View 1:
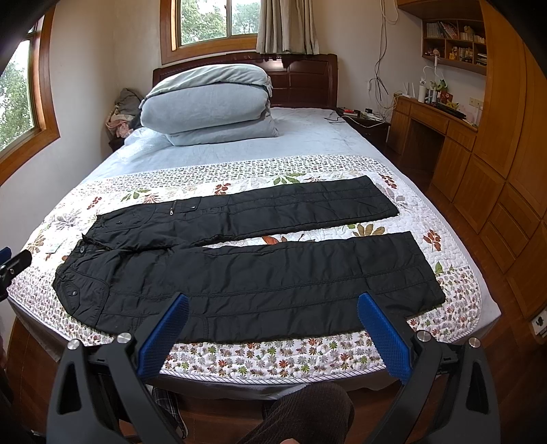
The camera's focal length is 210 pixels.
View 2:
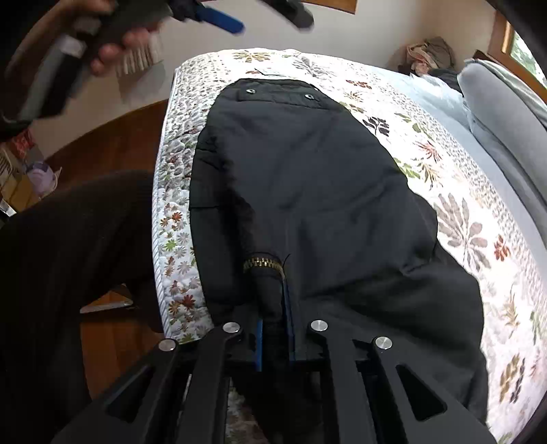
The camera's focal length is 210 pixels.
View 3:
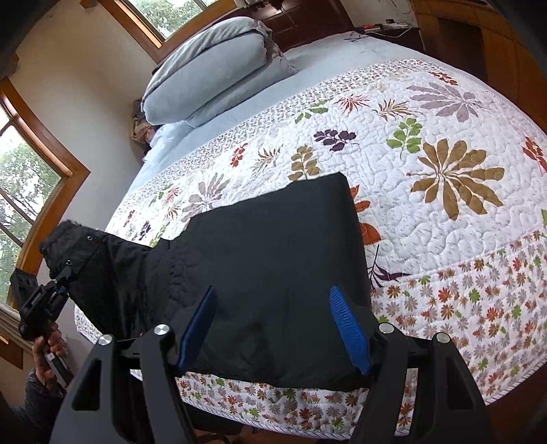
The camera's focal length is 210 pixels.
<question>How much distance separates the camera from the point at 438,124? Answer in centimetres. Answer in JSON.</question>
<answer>{"estimate_cm": 22.3}</answer>
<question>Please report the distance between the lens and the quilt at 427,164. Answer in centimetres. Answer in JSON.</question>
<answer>{"estimate_cm": 20.6}</answer>
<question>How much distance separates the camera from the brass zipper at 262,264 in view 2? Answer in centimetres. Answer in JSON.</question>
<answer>{"estimate_cm": 11.7}</answer>
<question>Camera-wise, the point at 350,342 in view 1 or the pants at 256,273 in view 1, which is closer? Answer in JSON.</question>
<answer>{"estimate": "point at 350,342 in view 1"}</answer>
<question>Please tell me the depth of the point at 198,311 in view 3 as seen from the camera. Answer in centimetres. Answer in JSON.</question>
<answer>{"estimate_cm": 8.7}</answer>
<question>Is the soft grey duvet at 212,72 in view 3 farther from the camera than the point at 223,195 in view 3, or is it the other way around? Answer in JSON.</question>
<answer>{"estimate": "soft grey duvet at 212,72 in view 3"}</answer>
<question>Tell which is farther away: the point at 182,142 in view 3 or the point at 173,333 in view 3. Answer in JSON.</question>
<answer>{"estimate": "point at 182,142 in view 3"}</answer>
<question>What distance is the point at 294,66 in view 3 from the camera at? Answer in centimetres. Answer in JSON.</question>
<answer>{"estimate_cm": 80.6}</answer>
